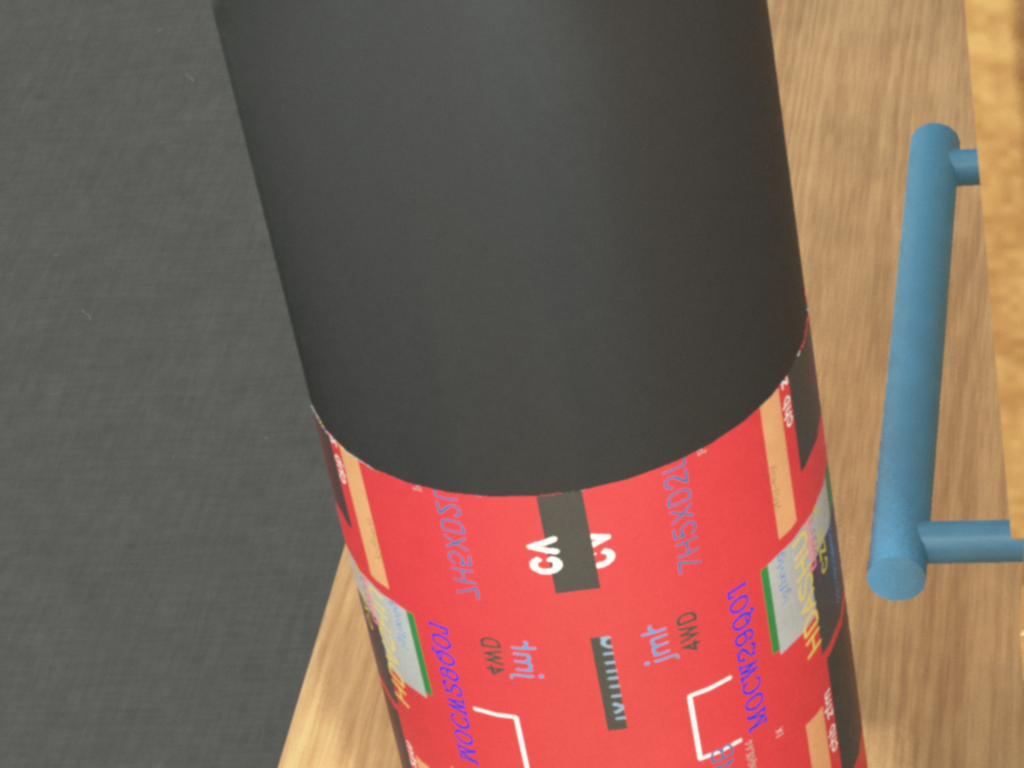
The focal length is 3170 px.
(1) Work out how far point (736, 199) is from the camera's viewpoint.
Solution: Roughly 502 millimetres
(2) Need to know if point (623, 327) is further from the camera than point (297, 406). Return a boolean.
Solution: False
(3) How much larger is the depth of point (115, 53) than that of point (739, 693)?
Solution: Roughly 2117 millimetres
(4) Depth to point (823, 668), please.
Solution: Roughly 569 millimetres
